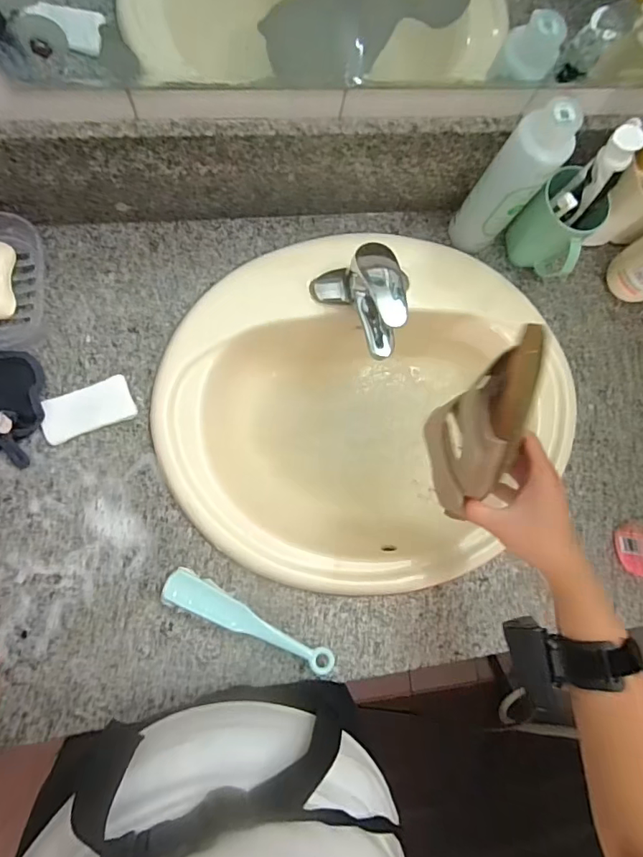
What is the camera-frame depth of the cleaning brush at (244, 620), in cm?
53.5
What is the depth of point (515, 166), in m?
0.520
